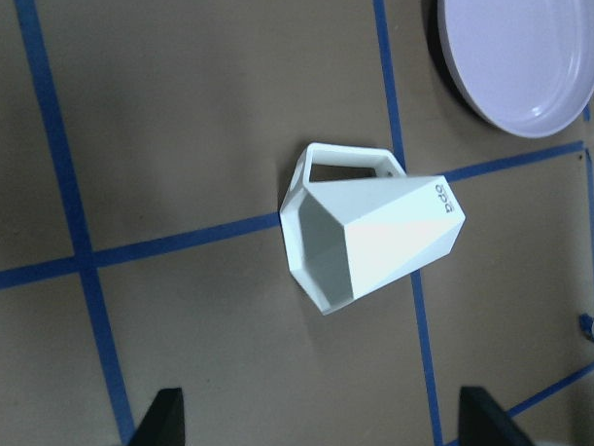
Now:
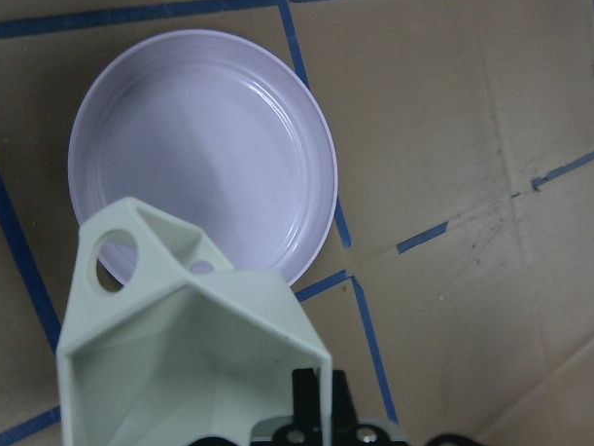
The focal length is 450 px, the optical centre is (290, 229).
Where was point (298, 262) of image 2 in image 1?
[565, 113]
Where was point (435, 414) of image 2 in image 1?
out of view
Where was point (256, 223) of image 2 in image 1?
[533, 74]
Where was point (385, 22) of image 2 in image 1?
out of view
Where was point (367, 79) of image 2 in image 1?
out of view
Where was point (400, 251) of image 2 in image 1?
out of view
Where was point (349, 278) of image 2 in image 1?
[584, 150]
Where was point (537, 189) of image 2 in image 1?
out of view
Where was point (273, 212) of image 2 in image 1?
[545, 69]
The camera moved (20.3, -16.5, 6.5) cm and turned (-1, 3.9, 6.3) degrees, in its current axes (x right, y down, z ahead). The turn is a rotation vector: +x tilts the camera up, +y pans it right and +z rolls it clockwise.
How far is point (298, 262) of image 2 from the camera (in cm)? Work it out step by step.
In image 1: (565, 113)
Lens distortion: small
With the camera's turn undone = (565, 113) rotated by (1, -3.9, -6.3) degrees = (512, 82)
Shift in x = 512 − 298 = 214 px
Pixels from centre = 512 − 290 = 222 px
Depth = (focal length × move right − pixels from centre × move ahead) ÷ shift = (450 × 20.3 − 222 × 6.5) ÷ 214 = (9135 − 1443) ÷ 214 = 7692 ÷ 214 = 35.9 cm
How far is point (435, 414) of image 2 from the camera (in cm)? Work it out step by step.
In image 1: out of view, so can't triangulate
Depth by eye ≈ 47.0 cm
